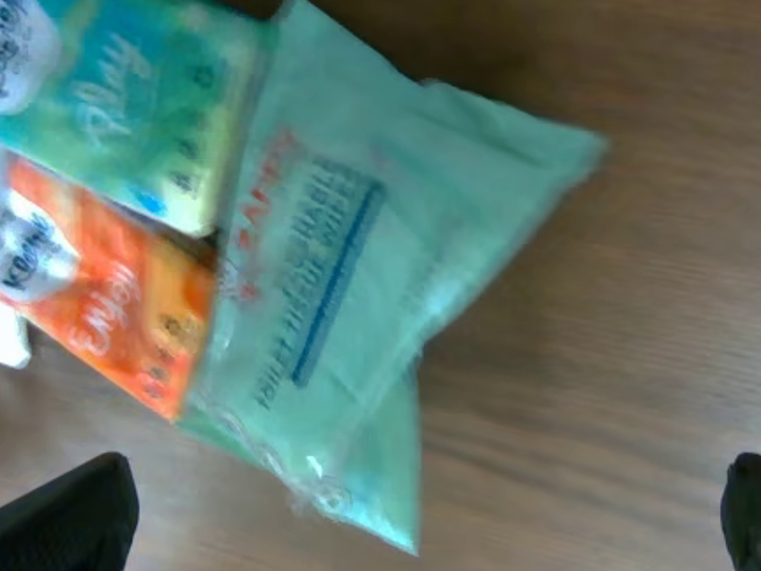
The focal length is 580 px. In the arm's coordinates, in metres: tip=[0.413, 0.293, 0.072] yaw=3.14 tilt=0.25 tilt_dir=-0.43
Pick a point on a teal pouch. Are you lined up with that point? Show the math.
Teal pouch: at (354, 297)
Where the gripper would land: (481, 315)
Gap right in the image ≈ -0.023 m
Gap up in the image ≈ 0.018 m
Image right, in the arm's axes = (cos(yaw), sin(yaw)) = (cos(3.14), sin(3.14)) = (-1.000, 0.002)
Image up, in the arm's axes = (-sin(yaw), cos(yaw)) = (-0.002, -1.000)
Move = gap right × image right + gap up × image up = -0.023 × (-1.000, 0.002) + 0.018 × (-0.002, -1.000) = (0.023, -0.018) m
New position = tip + move = (0.413, 0.293) + (0.023, -0.018) = (0.436, 0.275) m
Distance to move = √(0.023² + (-0.018)²) = 0.029 m
Lined up (within 0.02 m)? 0.029 ≥ 0.02, so no
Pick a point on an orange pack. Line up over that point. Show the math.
Orange pack: at (97, 306)
Where the gripper would land: (481, 315)
Gap right in the image ≈ -0.108 m
Gap up in the image ≈ 0.003 m
Image right, in the arm's axes = (cos(yaw), sin(yaw)) = (cos(3.14), sin(3.14)) = (-1.000, 0.002)
Image up, in the arm's axes = (-sin(yaw), cos(yaw)) = (-0.002, -1.000)
Move = gap right × image right + gap up × image up = -0.108 × (-1.000, 0.002) + 0.003 × (-0.002, -1.000) = (0.108, -0.003) m
New position = tip + move = (0.413, 0.293) + (0.108, -0.003) = (0.521, 0.290) m
Distance to move = √(0.108² + (-0.003)²) = 0.108 m
Already lined up (within 0.02 m)? 0.108 ≥ 0.02, so no
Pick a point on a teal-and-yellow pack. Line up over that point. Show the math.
Teal-and-yellow pack: at (124, 83)
Where the gripper would land: (481, 315)
Gap right in the image ≈ -0.084 m
Gap up in the image ≈ 0.064 m
Image right, in the arm's axes = (cos(yaw), sin(yaw)) = (cos(3.14), sin(3.14)) = (-1.000, 0.002)
Image up, in the arm's axes = (-sin(yaw), cos(yaw)) = (-0.002, -1.000)
Move = gap right × image right + gap up × image up = -0.084 × (-1.000, 0.002) + 0.064 × (-0.002, -1.000) = (0.084, -0.064) m
New position = tip + move = (0.413, 0.293) + (0.084, -0.064) = (0.497, 0.229) m
Distance to move = √(0.084² + (-0.064)²) = 0.106 m
Already lined up (within 0.02 m)? 0.106 ≥ 0.02, so no
